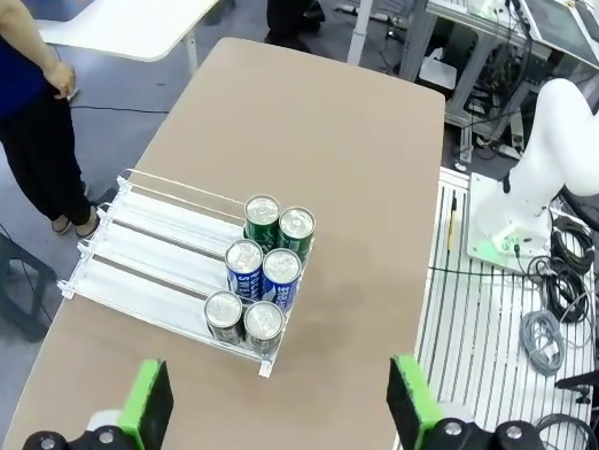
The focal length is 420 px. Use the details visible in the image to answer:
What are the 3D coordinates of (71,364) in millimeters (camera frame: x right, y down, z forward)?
(-370, 227, 575)

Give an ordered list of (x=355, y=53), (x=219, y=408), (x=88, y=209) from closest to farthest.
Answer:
(x=219, y=408) → (x=88, y=209) → (x=355, y=53)

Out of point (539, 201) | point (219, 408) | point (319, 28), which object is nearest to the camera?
point (219, 408)

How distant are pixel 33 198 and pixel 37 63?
70.0 centimetres

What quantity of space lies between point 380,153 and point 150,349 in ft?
1.930

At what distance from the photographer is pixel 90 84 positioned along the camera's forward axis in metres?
2.089

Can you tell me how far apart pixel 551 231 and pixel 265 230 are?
2.379ft

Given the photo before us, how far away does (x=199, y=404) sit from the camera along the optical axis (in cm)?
57.5

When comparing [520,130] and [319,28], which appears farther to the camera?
[319,28]

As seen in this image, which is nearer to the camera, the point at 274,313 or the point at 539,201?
the point at 274,313

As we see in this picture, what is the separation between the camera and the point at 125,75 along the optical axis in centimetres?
214.1

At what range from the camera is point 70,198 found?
4.569 feet

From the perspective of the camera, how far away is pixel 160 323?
2.040 feet

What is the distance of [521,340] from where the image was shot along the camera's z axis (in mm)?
820

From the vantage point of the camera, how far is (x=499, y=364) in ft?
2.582

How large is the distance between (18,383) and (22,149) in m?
0.918

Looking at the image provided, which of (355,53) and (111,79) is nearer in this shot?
(355,53)

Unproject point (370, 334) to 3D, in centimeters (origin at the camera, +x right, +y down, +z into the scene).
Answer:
(11.7, 18.0, 65.9)

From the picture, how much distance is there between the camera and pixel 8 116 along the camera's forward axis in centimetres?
94.4

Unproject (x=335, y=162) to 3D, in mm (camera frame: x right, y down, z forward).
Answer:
(73, -126, 826)

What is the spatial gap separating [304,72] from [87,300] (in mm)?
700

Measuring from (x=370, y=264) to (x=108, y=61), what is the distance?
222.1 centimetres

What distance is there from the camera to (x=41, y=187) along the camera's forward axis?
1.366m
